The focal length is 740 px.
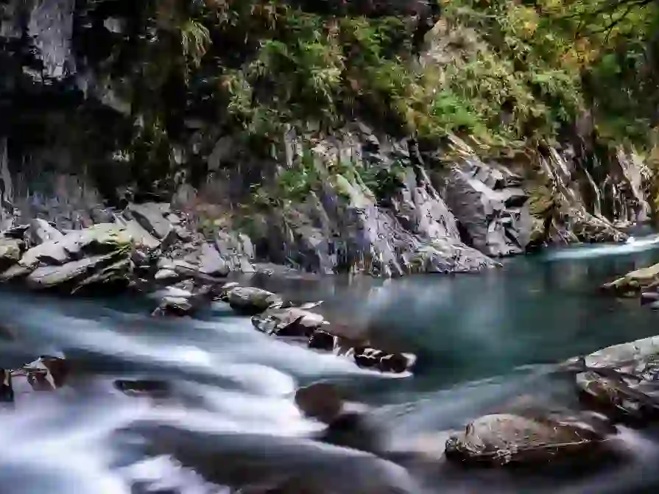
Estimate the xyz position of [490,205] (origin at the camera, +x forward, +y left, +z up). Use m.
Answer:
(20.29, -4.39, 1.15)

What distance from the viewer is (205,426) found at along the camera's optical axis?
6.12 m

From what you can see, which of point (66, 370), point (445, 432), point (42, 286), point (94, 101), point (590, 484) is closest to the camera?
point (590, 484)

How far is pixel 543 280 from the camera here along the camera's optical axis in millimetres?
15034

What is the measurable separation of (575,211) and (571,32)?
619 inches

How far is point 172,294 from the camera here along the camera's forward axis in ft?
40.0

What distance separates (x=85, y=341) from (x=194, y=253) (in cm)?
675

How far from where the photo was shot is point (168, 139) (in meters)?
17.3

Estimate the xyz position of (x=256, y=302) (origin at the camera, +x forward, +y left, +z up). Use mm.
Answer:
(11226, 1119, -846)

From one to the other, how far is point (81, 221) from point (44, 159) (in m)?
1.61

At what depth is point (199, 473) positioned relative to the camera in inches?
200

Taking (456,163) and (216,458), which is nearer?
(216,458)

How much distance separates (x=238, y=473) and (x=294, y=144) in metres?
13.7

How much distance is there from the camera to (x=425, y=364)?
8.22 metres

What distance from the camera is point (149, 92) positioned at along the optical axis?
669 inches

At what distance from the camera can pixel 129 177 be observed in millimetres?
16805

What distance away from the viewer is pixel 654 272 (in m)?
13.3

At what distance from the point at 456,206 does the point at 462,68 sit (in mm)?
7712

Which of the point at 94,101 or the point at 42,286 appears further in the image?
the point at 94,101

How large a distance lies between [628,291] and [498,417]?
844 cm

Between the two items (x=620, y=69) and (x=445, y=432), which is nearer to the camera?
(x=445, y=432)

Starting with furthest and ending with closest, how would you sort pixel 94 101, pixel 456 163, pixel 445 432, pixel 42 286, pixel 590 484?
1. pixel 456 163
2. pixel 94 101
3. pixel 42 286
4. pixel 445 432
5. pixel 590 484

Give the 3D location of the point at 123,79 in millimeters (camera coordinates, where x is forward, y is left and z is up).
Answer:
(16475, 4676, 3807)
